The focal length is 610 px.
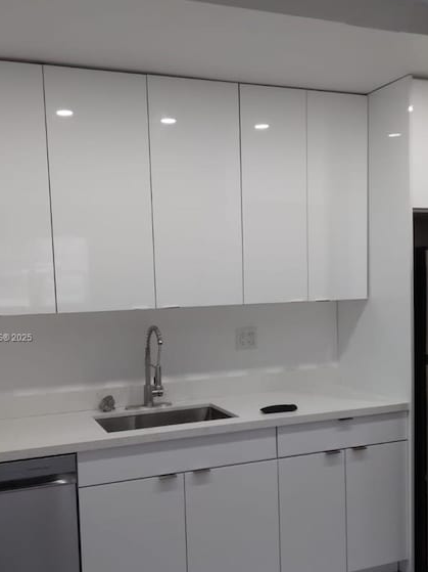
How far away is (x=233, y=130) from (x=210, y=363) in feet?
3.83

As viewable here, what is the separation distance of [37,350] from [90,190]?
80 centimetres

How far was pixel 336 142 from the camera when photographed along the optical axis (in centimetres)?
314

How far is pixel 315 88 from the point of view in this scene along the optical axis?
3082 mm

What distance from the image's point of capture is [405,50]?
2.55 m

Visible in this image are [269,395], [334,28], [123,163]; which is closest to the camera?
[334,28]

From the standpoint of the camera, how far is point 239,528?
2.63m

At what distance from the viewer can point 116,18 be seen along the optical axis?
218cm

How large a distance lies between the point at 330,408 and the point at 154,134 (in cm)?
148

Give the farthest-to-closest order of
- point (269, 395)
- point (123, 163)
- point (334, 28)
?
1. point (269, 395)
2. point (123, 163)
3. point (334, 28)

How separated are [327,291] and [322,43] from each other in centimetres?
119

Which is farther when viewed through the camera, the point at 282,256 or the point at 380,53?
the point at 282,256

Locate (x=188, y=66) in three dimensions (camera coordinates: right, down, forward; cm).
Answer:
(-11, -92, 269)

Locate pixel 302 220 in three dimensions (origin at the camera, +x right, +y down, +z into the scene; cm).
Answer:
(44, -32, 308)

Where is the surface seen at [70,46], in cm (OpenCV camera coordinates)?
(-54, -90, 243)

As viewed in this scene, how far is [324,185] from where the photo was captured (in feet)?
10.3

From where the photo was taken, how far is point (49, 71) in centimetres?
261

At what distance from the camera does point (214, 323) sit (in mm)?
3220

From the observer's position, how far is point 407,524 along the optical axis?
9.67 ft

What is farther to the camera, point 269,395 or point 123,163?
point 269,395

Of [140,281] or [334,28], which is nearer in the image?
[334,28]

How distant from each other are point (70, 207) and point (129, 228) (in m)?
0.26

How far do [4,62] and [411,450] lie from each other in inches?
98.5
